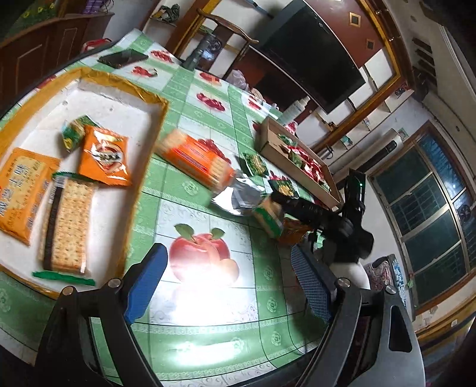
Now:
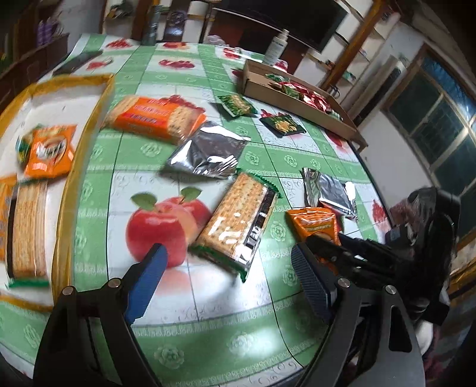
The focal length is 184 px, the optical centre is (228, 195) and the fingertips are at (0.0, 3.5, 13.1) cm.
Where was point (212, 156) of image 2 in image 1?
[243, 202]
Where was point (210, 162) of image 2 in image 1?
[241, 206]
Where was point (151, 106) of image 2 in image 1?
[197, 148]
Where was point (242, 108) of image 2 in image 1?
[259, 169]
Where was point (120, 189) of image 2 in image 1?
[166, 216]
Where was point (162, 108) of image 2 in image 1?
[205, 154]
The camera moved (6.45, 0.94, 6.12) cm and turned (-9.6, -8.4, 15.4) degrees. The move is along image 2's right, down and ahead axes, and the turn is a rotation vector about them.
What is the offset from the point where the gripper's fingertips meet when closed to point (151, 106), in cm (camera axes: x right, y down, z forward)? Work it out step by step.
Same point in image 1: (197, 148)
Lens distortion: too large to triangulate
Depth: about 19.8 cm
Right of the camera: about -9.8 cm
Down from the camera: about -11.3 cm
From the fingertips = (right, down, depth) - fingertips = (-9.8, -11.3, 19.8) - (0.0, 3.5, 13.1) = (-9.8, -14.8, 6.7) cm
Is that point where the fingertips would close? no
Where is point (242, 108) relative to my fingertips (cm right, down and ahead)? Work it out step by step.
Same point in image 1: (259, 169)
Lens distortion: small
Without the rotation = (259, 169) rotated by (9.6, 8.4, -15.4) degrees = (276, 123)
Shift in x = 276 - 242 = 34 px
Pixels from centre = 276 - 228 = 48 px
Depth = (focal length * move right - pixels from centre * move ahead) / shift = (184 * 6.45 - 48 * 6.12) / 34 = (1186.8 - 293.76) / 34 = 893.04 / 34 = 26.3 cm
Right of the camera: about 2.1 cm
Down from the camera: about -13.5 cm
From the fingertips = (right, down, depth) - fingertips = (2.1, -13.5, 26.3) - (0.0, 3.5, 13.1) = (2.1, -17.0, 13.2) cm
Is that point where the fingertips would close? no
